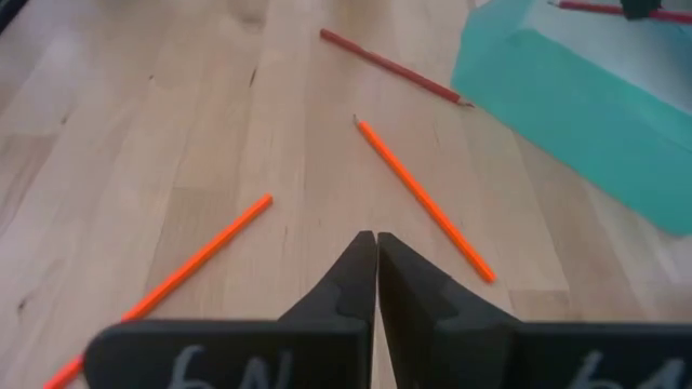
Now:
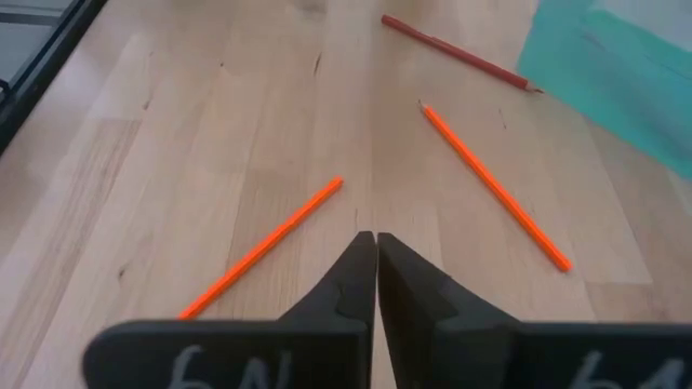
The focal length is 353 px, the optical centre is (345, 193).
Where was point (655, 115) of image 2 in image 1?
[571, 129]
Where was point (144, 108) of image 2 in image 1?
[61, 122]
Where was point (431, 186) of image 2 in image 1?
[364, 201]
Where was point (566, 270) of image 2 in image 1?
[491, 281]
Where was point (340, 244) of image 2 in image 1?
[268, 263]
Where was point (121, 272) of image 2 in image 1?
[21, 304]
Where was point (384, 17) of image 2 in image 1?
[323, 31]
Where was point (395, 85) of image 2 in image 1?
[331, 99]
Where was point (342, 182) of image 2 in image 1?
[272, 198]
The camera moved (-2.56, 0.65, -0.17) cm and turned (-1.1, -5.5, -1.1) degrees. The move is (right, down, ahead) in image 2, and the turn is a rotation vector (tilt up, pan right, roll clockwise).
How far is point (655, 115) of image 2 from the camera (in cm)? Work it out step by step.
In image 1: (571, 129)
Lens distortion: small
Without the rotation = (571, 129) rotated by (1.1, 5.5, 1.1) degrees = (624, 122)
Parallax in x = 624 - 655 = -31 px
Pixels from centre = 624 - 345 = 279 px
Depth = (focal length * move right - pixels from centre * move ahead) / parallax = (353 * (-2.56) - 279 * (-0.17)) / (-31) = (-903.68 - (-47.43)) / (-31) = -856.25 / (-31) = 27.6 cm
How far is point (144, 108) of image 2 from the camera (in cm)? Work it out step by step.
In image 1: (61, 122)
Lens distortion: small
Without the rotation = (61, 122) rotated by (1.1, 5.5, 1.1) degrees = (113, 115)
Parallax in x = 113 - 144 = -31 px
Pixels from centre = 113 - 345 = -232 px
Depth = (focal length * move right - pixels from centre * move ahead) / parallax = (353 * (-2.56) - (-232) * (-0.17)) / (-31) = (-903.68 - 39.44) / (-31) = -943.12 / (-31) = 30.4 cm
